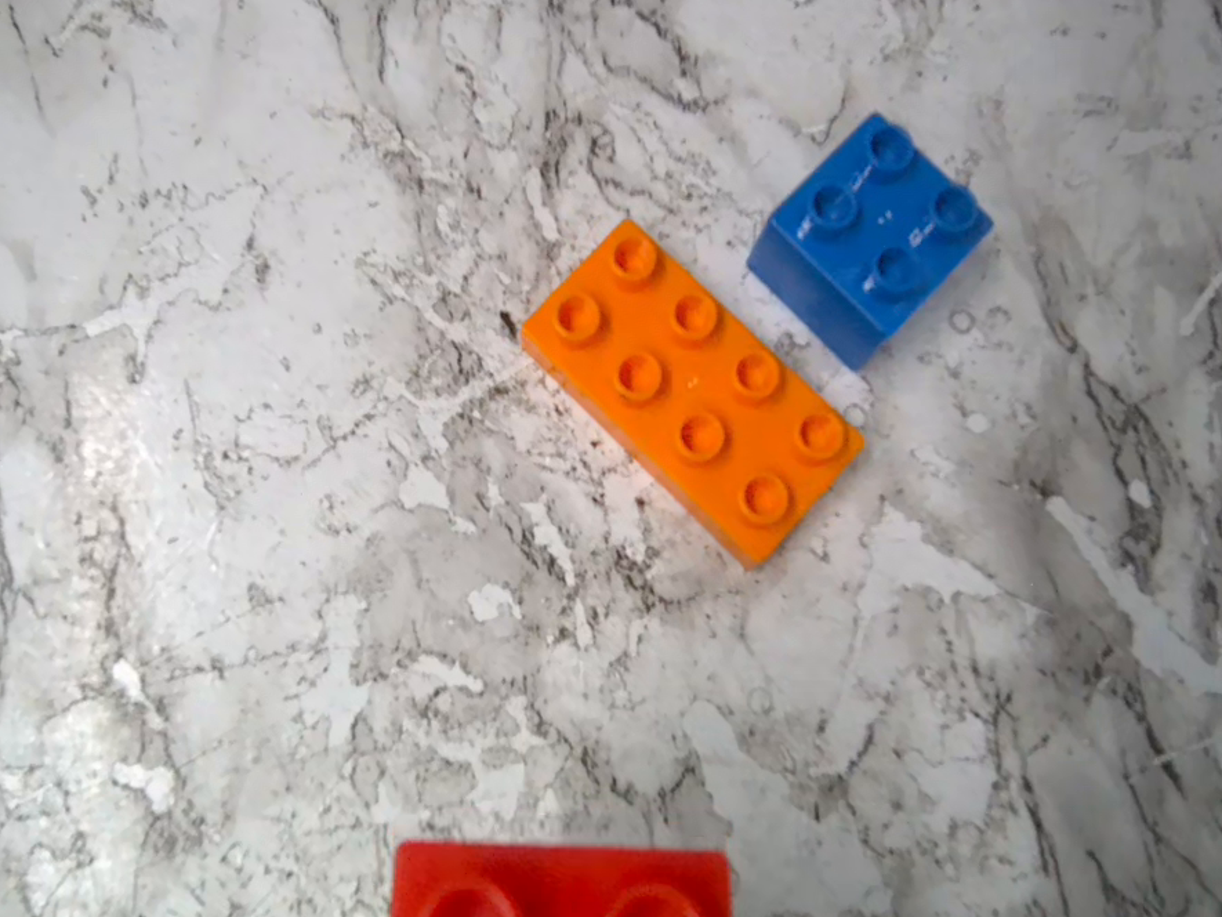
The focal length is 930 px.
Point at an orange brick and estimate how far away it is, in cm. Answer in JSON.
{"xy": [686, 390], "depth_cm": 17.8}
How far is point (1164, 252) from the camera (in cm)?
19.6
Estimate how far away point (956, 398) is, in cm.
18.9
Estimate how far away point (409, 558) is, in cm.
18.1
